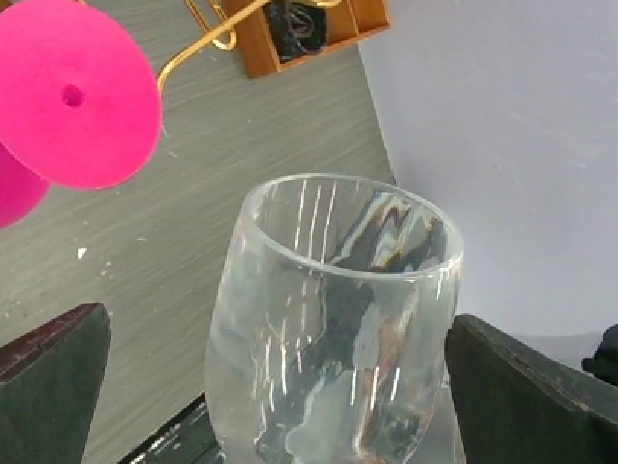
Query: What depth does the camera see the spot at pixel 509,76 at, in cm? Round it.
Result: Roughly 82 cm
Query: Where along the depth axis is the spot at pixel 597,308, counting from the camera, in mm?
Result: Roughly 883 mm
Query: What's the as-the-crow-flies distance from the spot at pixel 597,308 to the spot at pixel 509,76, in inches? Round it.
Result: Roughly 14 in
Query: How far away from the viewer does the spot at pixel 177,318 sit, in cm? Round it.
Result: Roughly 60 cm
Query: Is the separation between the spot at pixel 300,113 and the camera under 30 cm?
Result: No
